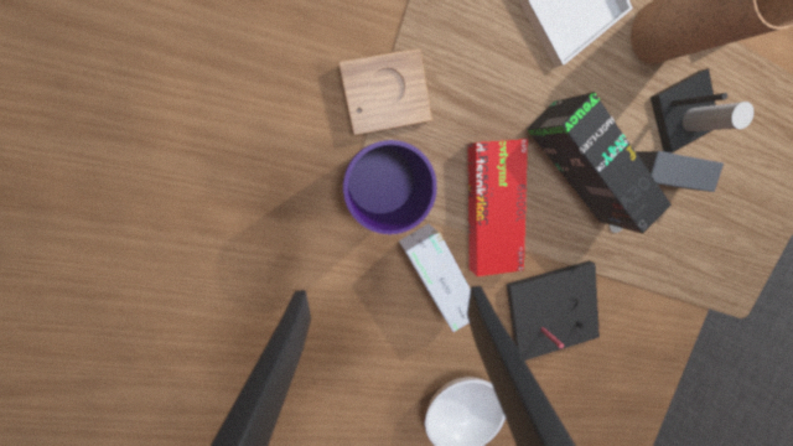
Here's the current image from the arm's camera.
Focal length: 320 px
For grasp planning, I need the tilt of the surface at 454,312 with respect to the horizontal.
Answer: ~0 deg
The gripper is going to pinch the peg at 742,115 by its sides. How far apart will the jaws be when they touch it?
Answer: ~2.4 centimetres
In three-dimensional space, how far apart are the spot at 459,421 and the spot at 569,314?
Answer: ~18.1 centimetres
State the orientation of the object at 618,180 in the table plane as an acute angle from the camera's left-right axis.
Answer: ~45 deg
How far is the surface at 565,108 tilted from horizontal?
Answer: ~90 deg
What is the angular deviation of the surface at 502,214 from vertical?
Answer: ~90 deg
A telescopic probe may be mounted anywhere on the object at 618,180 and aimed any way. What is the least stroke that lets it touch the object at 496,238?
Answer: ~1.4 centimetres
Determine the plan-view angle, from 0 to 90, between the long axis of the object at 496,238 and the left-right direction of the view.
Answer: ~86 deg
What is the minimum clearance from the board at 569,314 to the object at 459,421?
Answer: ~4.1 centimetres
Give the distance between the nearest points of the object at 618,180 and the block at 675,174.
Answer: ~0.7 centimetres
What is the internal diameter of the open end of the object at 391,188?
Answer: ~6.5 centimetres
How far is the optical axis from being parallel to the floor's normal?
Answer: ~16 deg
